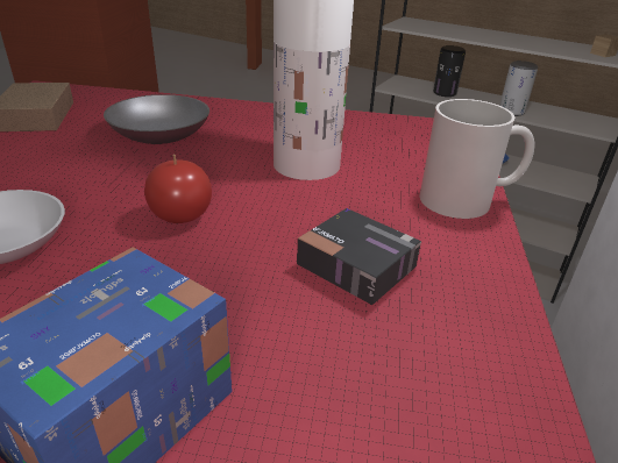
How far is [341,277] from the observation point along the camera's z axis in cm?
46.2

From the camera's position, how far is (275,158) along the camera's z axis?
2.160ft

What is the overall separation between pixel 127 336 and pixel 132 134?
446 mm

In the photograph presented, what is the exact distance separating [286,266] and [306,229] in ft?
0.227

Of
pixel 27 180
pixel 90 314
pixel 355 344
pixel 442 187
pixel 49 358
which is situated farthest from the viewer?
pixel 27 180

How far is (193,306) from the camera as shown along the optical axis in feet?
1.017

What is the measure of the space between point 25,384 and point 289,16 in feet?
1.435

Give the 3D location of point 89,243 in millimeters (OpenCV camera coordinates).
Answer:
(-218, 12, 512)

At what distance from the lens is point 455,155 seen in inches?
21.50

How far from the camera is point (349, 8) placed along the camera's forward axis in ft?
1.830

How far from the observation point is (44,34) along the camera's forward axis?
5.500ft

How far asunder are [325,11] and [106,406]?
438mm

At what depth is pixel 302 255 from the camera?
1.593 ft

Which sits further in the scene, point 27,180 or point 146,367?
point 27,180

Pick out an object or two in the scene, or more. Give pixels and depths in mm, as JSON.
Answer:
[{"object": "box", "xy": [97, 379], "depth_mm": 261}, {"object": "mug", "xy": [469, 157], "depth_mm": 542}]

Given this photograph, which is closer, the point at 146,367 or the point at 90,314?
the point at 146,367

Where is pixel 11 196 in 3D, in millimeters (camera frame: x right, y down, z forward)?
(-307, -36, 533)

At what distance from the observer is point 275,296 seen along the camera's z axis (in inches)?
17.99
